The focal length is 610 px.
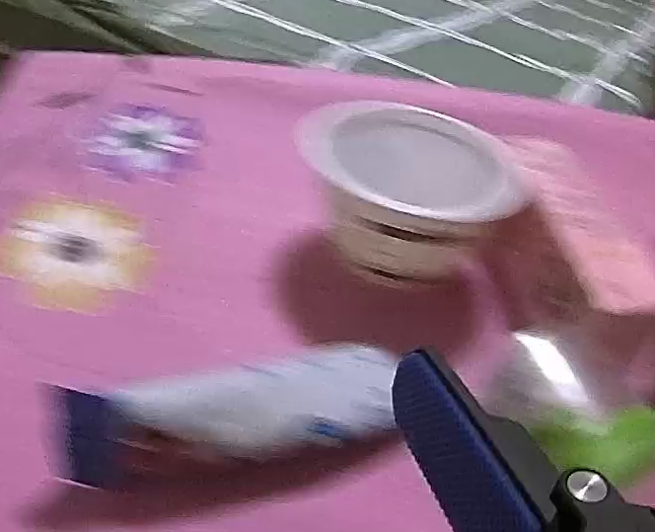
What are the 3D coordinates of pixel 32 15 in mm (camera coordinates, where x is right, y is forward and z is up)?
(-665, 1201, 585)

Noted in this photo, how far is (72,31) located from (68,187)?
3.447ft

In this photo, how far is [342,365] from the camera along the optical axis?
210 mm

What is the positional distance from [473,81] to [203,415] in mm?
882

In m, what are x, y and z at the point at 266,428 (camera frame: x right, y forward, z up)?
(-0.016, 0.178, -0.049)

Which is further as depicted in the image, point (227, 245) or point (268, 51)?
point (268, 51)

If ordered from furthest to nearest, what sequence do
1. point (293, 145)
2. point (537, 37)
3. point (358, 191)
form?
1. point (537, 37)
2. point (293, 145)
3. point (358, 191)

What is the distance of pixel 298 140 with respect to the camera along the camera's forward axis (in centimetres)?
33.8

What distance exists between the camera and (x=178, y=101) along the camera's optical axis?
0.344 m

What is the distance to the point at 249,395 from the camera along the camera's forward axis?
7.09 inches

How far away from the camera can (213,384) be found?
0.178 m

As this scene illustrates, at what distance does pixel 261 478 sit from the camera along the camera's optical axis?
0.188 m

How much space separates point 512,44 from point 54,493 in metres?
1.185

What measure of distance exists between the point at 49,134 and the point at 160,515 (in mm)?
229

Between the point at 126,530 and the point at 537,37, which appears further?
the point at 537,37

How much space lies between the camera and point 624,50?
1235 mm

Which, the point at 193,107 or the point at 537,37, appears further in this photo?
the point at 537,37

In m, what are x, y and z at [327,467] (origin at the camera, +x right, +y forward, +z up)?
(0.003, 0.196, -0.066)

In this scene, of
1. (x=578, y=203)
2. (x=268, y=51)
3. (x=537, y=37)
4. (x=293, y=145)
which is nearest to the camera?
(x=578, y=203)

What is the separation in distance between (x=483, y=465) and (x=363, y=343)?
153mm

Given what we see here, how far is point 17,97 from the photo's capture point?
0.327 meters

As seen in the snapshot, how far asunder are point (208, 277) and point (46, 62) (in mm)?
216

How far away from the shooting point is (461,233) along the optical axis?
0.237 m
